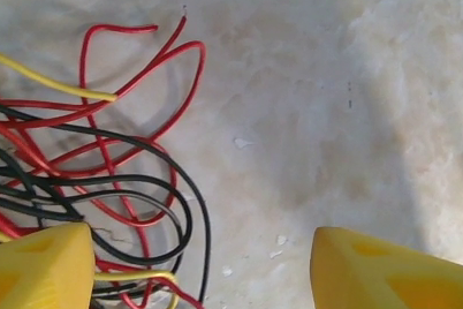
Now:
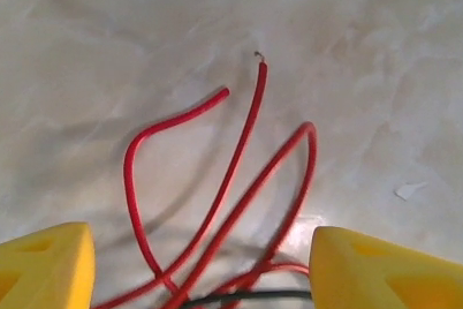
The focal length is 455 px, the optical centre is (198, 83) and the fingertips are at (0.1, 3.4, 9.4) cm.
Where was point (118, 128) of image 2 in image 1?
[85, 17]
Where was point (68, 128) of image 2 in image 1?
[55, 1]
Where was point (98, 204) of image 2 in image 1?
[56, 56]
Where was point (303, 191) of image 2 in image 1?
[180, 112]
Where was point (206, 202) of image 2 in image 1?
[118, 86]
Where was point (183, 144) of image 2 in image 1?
[120, 46]
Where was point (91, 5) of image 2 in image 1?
out of view
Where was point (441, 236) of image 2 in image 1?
[255, 183]
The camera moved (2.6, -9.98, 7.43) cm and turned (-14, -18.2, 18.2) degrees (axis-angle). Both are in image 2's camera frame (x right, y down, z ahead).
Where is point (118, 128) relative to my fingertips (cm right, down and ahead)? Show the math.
Same point in image 1: (85, 17)
Lens distortion: small
Without the rotation = (85, 17) rotated by (14, 18.2, -18.2) degrees = (195, -80)
Parallax in y = -80 - 128 = -208 px
Pixels from centre = -80 - 83 = -163 px
Depth = (focal length * move down - pixels from centre * move ahead) / parallax = (455 * (-9.98) - (-163) * 7.43) / (-208) = (-4540.9 - (-1211.09)) / (-208) = -3329.81 / (-208) = 16.0 cm
Right of the camera = (x - centre x) * depth / focal length = (118 - 198) * 16.0 / 455 = -2.8 cm
Down from the camera = (y - centre y) * depth / focal length = (128 - 83) * 16.0 / 455 = 1.6 cm
Offset = (right, down, depth) - fingertips = (-2.8, 1.6, 16.0) - (0.1, 3.4, 9.4) = (-2.9, -1.8, 6.6) cm
Between the fingers? no
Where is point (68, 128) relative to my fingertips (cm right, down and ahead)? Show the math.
Same point in image 1: (55, 1)
Lens distortion: small
Without the rotation = (55, 1) rotated by (14, 18.2, -18.2) degrees = (162, -84)
Parallax in y = -84 - 128 = -212 px
Pixels from centre = -84 - 83 = -167 px
Depth = (focal length * move down - pixels from centre * move ahead) / parallax = (455 * (-9.98) - (-167) * 7.43) / (-212) = (-4540.9 - (-1240.81)) / (-212) = -3300.09 / (-212) = 15.6 cm
Right of the camera = (x - centre x) * depth / focal length = (68 - 198) * 15.6 / 455 = -4.5 cm
Down from the camera = (y - centre y) * depth / focal length = (128 - 83) * 15.6 / 455 = 1.5 cm
Offset = (right, down, depth) - fingertips = (-4.5, 1.5, 15.6) - (0.1, 3.4, 9.4) = (-4.6, -1.9, 6.2) cm
Between the fingers? no
